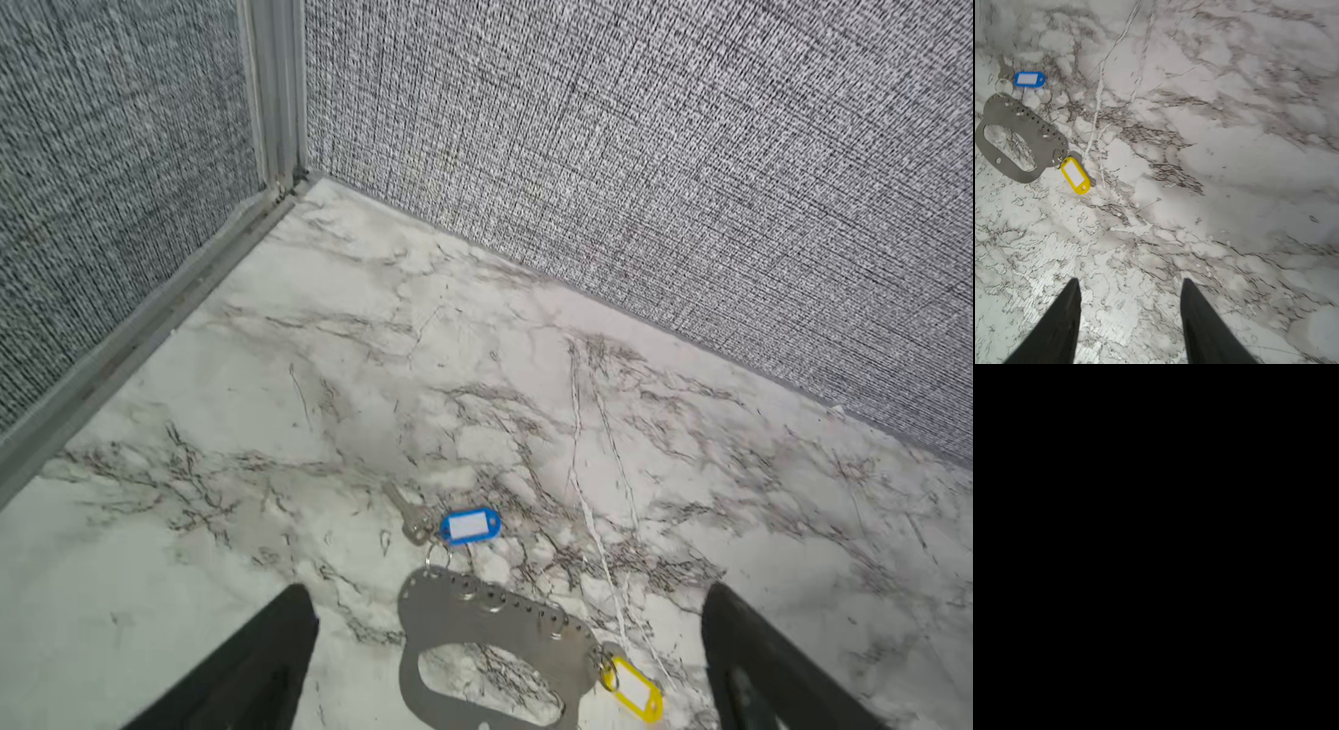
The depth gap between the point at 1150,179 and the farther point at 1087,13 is 4.7 cm.
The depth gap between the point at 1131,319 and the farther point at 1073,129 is 4.0 cm.
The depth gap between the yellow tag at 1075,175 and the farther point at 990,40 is 4.6 cm.
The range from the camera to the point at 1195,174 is 24.4 cm.
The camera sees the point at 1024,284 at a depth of 22.0 cm.
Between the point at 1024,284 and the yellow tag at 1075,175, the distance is 13.0 cm.
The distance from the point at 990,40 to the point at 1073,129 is 21.4 cm.
